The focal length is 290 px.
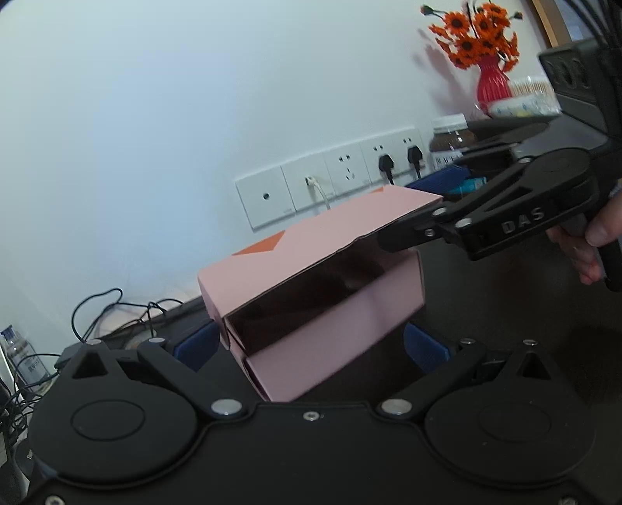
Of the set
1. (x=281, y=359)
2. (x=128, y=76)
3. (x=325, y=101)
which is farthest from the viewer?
(x=325, y=101)

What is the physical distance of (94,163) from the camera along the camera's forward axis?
380 millimetres

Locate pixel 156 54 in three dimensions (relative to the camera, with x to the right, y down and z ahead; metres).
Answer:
(-0.280, -0.360, 0.378)

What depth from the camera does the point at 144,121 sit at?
0.402 metres

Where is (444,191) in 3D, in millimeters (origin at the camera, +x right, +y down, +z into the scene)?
(108, -50, 215)

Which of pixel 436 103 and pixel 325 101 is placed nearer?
pixel 325 101

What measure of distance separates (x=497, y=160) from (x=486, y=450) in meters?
0.194

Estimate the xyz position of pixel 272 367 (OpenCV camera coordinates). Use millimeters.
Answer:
(-26, 77, 186)

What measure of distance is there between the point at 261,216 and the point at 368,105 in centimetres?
32.4

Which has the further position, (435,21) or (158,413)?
(435,21)

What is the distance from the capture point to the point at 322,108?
1.685 ft

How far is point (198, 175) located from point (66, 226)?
0.267 metres

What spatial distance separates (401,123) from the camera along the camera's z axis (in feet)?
1.910

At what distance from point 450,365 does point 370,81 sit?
61.9 centimetres

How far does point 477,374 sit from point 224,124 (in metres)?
0.505

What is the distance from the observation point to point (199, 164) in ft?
1.490

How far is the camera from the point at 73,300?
0.399m

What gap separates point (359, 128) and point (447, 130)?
186 mm

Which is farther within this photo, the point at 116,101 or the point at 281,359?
the point at 116,101

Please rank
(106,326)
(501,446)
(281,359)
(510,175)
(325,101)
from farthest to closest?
(325,101)
(106,326)
(281,359)
(510,175)
(501,446)

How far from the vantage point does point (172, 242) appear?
459 millimetres

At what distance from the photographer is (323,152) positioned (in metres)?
0.526

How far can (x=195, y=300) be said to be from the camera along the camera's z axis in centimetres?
45.5
